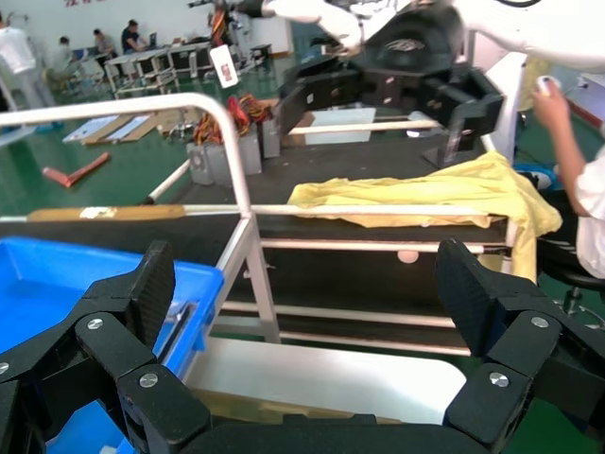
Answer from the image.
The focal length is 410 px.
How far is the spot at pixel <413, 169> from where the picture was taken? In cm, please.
Maybe 146.4 cm.

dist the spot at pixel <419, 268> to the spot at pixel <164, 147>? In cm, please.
Straight line: 354.9 cm.

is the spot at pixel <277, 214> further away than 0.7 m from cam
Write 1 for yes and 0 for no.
1

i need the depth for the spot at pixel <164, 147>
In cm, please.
440.4 cm.

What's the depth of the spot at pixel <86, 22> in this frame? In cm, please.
Approximately 611.1 cm.

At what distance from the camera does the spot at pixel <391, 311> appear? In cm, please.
The spot at pixel <391, 311> sits about 141.5 cm away.

